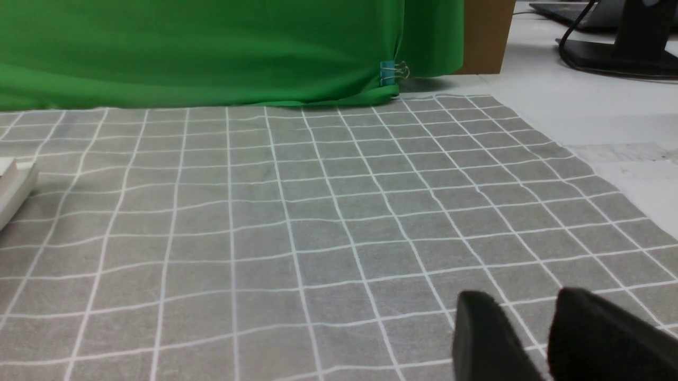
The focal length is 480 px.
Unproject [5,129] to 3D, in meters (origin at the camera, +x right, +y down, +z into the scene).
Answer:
(-0.386, -0.078, 0.539)

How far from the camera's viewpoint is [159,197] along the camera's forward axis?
0.42m

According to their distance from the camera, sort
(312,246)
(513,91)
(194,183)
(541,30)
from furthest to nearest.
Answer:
(541,30)
(513,91)
(194,183)
(312,246)

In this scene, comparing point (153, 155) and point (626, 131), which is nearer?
point (153, 155)

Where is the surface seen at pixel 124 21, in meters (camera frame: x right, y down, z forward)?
(-0.263, -0.208, 0.565)

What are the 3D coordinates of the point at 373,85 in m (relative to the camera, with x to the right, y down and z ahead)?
(0.031, -0.146, 0.616)

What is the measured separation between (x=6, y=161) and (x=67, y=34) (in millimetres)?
225

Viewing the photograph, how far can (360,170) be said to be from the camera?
0.47m

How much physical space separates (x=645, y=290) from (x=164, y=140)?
18.18 inches

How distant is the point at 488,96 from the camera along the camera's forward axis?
25.13 inches

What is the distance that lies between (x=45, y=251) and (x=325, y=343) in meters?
0.23

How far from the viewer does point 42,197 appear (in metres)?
0.42

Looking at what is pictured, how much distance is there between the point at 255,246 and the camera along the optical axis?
36.4 cm

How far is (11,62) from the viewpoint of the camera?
57.3 centimetres

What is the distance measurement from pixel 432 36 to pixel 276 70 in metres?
0.20

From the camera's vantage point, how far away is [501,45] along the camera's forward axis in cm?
69.1

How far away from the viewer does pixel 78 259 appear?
34.8cm

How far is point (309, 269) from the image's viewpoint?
342 mm

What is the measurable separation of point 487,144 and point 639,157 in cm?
15.1

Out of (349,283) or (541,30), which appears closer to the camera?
(349,283)

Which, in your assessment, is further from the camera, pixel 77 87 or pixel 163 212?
pixel 77 87

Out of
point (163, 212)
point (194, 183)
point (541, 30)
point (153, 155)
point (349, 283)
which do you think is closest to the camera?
point (349, 283)

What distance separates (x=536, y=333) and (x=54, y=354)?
0.931 ft
